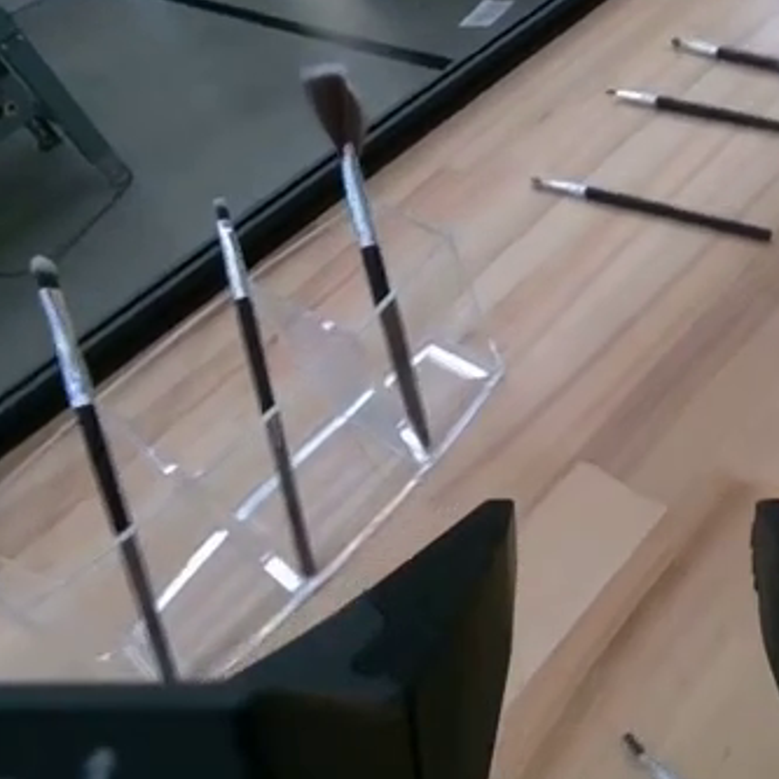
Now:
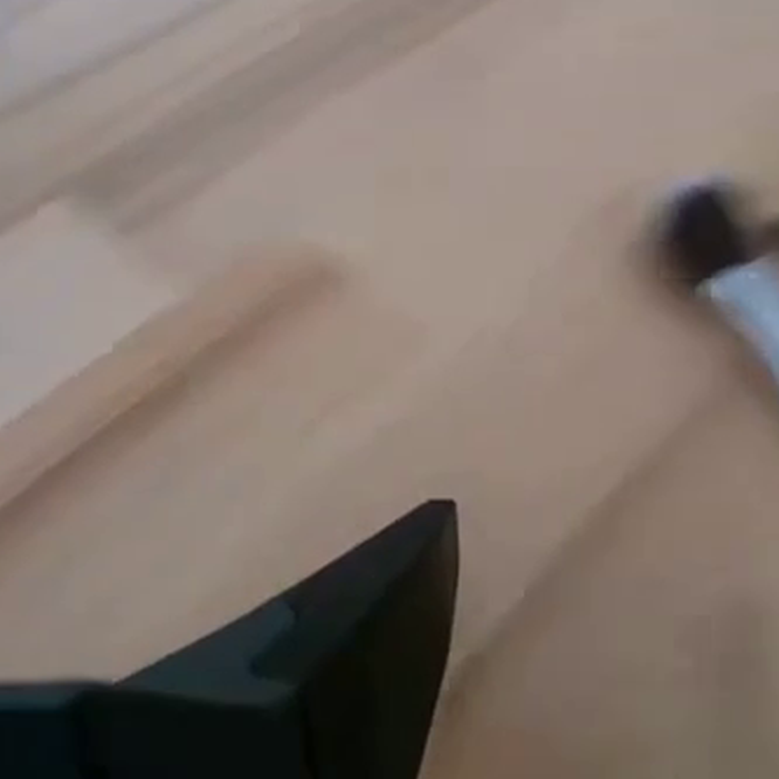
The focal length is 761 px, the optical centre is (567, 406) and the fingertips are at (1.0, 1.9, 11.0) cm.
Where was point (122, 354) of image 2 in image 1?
[641, 552]
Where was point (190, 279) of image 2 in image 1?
[668, 498]
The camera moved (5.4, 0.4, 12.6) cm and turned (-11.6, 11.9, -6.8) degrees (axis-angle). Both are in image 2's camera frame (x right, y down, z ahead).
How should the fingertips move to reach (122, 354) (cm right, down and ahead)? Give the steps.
In image 1: (641, 552)
Lens distortion: small
Corrected for the turn = (641, 552) rotated by (11.6, -11.9, 6.8) degrees = (474, 394)
Shift in x = 474 − 122 = 352 px
Pixels from centre = 474 − 567 = -93 px
Depth = (focal length × move right − pixels from centre × move ahead) ÷ shift = (761 × 5.4 − (-93) × 12.6) ÷ 352 = (4109.4 − (-1171.8)) ÷ 352 = 5281.2 ÷ 352 = 15.0 cm
Right of the camera = (x − centre x) × depth ÷ focal length = (122 − 567) × 15.0 ÷ 761 = -8.8 cm
Down from the camera = (y − centre y) × depth ÷ focal length = (354 − 406) × 15.0 ÷ 761 = -1.0 cm
Offset = (right, down, depth) − fingertips = (-8.8, -1.0, 15.0) − (1.0, 1.9, 11.0) = (-9.8, -2.9, 4.0) cm
Between the fingers? no
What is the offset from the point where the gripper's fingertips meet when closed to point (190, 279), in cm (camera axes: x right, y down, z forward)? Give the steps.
In image 1: (668, 498)
Lens distortion: small
Corrected for the turn = (668, 498) rotated by (11.6, -11.9, 6.8) degrees = (507, 345)
Shift in x = 507 − 190 = 317 px
Pixels from centre = 507 − 567 = -60 px
Depth = (focal length × move right − pixels from centre × move ahead) ÷ shift = (761 × 5.4 − (-60) × 12.6) ÷ 317 = (4109.4 − (-756)) ÷ 317 = 4865.4 ÷ 317 = 15.3 cm
Right of the camera = (x − centre x) × depth ÷ focal length = (190 − 567) × 15.3 ÷ 761 = -7.6 cm
Down from the camera = (y − centre y) × depth ÷ focal length = (279 − 406) × 15.3 ÷ 761 = -2.6 cm
Offset = (right, down, depth) − fingertips = (-7.6, -2.6, 15.3) − (1.0, 1.9, 11.0) = (-8.6, -4.5, 4.3) cm
Between the fingers? no
